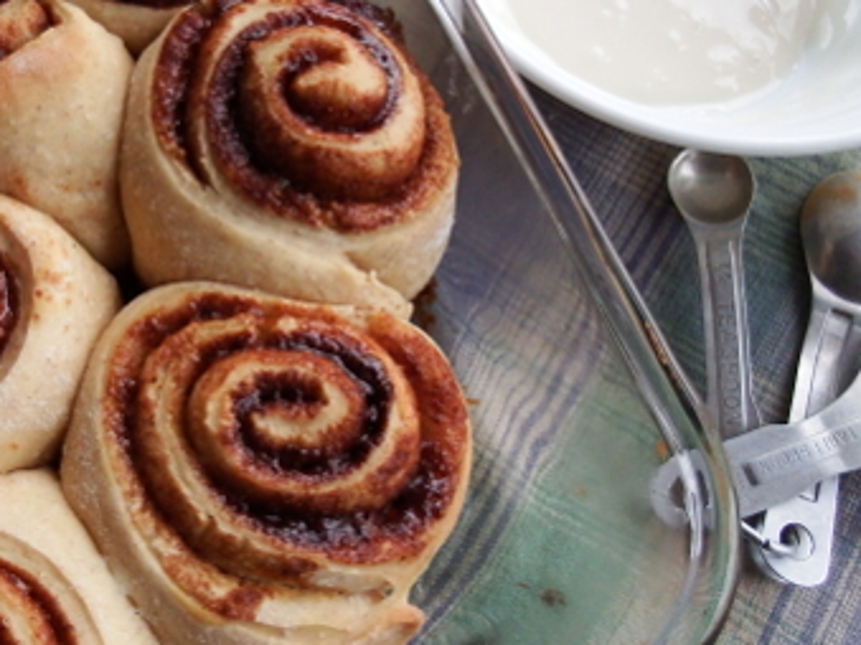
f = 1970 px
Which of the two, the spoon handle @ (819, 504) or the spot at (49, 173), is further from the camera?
The more distant is the spoon handle @ (819, 504).
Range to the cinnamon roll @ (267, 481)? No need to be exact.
Maybe 33 centimeters.
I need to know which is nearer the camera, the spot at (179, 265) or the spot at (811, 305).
The spot at (179, 265) is closer to the camera.
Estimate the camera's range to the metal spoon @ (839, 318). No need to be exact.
About 44 centimeters.
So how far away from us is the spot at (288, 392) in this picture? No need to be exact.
It's 34 centimeters away.
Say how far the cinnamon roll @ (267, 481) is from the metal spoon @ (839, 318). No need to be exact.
17 centimeters or so.
